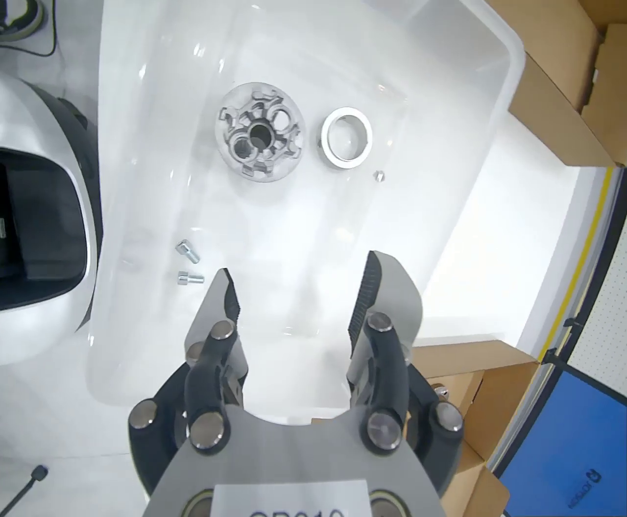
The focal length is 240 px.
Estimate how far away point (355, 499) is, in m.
0.04
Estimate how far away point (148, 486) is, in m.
0.06
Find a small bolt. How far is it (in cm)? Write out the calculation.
Position in the image: (186, 279)
Endpoints: (178, 277), (204, 279)
Span in pixels = √((204 − 178)² + (279 − 277)²) = 26 px
Real span ≈ 2.2 cm
Depth = focal length × real span / span in pixels = 240 × 2.2 / 26 = 20.3 cm
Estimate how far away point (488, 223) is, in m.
0.30
